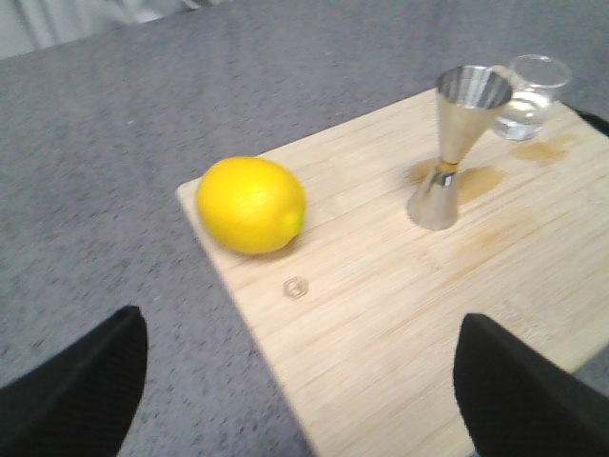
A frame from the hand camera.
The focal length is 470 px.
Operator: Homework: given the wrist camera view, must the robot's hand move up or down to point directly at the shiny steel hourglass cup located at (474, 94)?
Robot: up
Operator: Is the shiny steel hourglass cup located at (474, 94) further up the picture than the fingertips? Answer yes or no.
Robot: yes
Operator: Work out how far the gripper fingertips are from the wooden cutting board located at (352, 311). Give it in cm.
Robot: around 21 centimetres
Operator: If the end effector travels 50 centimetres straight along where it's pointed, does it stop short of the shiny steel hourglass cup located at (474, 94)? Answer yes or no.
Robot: no
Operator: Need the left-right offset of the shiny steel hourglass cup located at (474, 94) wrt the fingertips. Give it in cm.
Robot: right 11 centimetres
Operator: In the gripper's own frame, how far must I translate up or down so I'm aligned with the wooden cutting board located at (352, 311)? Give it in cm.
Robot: down 10 centimetres
